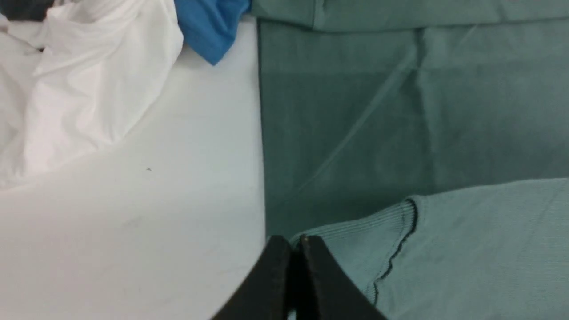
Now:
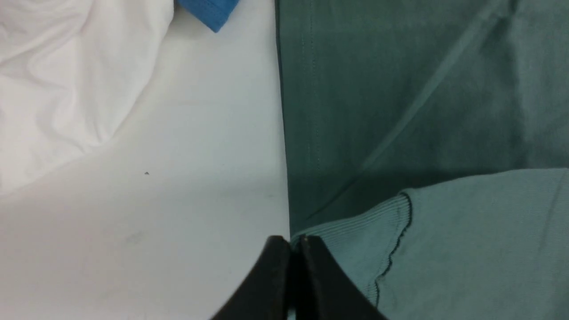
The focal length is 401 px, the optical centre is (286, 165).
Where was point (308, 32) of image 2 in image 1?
[282, 70]
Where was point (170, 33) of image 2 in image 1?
[177, 63]
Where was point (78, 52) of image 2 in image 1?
[106, 71]
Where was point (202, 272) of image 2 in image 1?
[189, 249]
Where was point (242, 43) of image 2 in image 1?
[232, 75]
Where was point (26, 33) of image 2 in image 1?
[68, 52]
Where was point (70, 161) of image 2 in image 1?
[83, 157]
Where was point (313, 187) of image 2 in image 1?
[281, 182]
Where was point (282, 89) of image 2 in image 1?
[261, 109]
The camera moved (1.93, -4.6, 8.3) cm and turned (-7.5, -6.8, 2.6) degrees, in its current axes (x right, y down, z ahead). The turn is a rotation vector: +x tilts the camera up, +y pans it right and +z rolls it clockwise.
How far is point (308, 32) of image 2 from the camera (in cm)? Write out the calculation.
Match in image 1: (282, 70)
Lens distortion: small
Without the rotation = (282, 70) rotated by (7.5, 6.8, -2.6) degrees = (325, 11)
Parallax in y = 11 − 32 = -21 px
Pixels from centre = 11 − 165 = -154 px
Depth = (focal length × move down − pixels from centre × move ahead) ÷ parallax = (401 × (-4.6) − (-154) × 8.3) ÷ (-21) = (-1844.6 − (-1278.2)) ÷ (-21) = -566.4 ÷ (-21) = 27.0 cm
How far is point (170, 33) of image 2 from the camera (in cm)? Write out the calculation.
Match in image 1: (177, 63)
Lens distortion: small
Without the rotation = (177, 63) rotated by (7.5, 6.8, -2.6) degrees = (218, 12)
Parallax in x = 218 − 170 = 48 px
Pixels from centre = 218 − 286 = -68 px
Depth = (focal length × move right − pixels from centre × move ahead) ÷ parallax = (401 × 1.93 − (-68) × 8.3) ÷ 48 = (773.93 − (-564.4)) ÷ 48 = 1338.33 ÷ 48 = 27.9 cm
